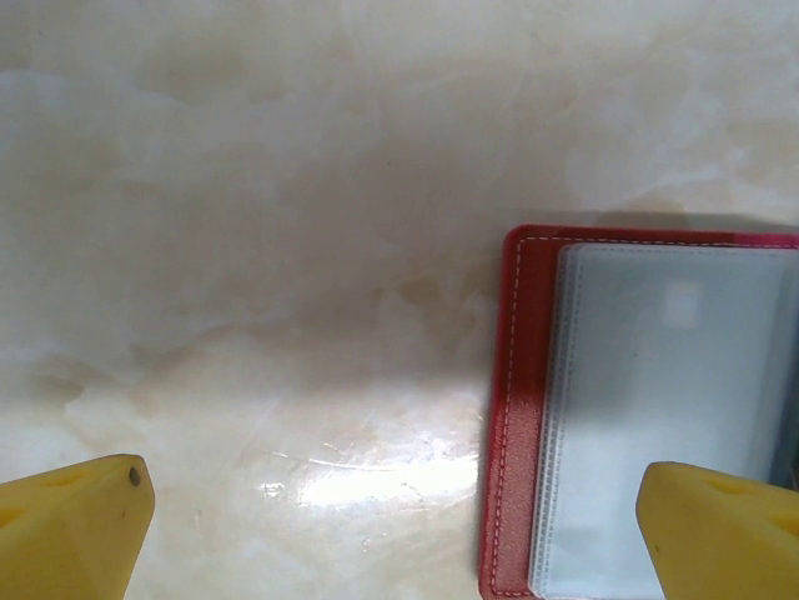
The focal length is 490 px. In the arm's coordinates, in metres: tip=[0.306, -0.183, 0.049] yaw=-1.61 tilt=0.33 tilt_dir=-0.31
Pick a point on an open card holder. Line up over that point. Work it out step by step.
Open card holder: pixel (649, 413)
Where the gripper would land: (382, 413)
Offset right in the picture: about 0.067 m
Offset up in the picture: about 0.003 m
Picture right, in the arm's axes = (cos(yaw), sin(yaw)) = (cos(-1.61), sin(-1.61)) = (-0.039, -0.999)
Picture up, in the arm's axes = (-sin(yaw), cos(yaw)) = (0.999, -0.039)
Move = offset right * picture right + offset up * picture up = 0.067 * (-0.039, -0.999) + 0.003 * (0.999, -0.039) = (0.000, -0.067) m
Target = tip + move = (0.306, -0.183) + (0.000, -0.067) = (0.306, -0.250) m
Length of the move = sqrt(0.000^2 + (-0.067)^2) = 0.067 m
Lined up before the move (within 0.02 m)? 0.067 >= 0.02, so no
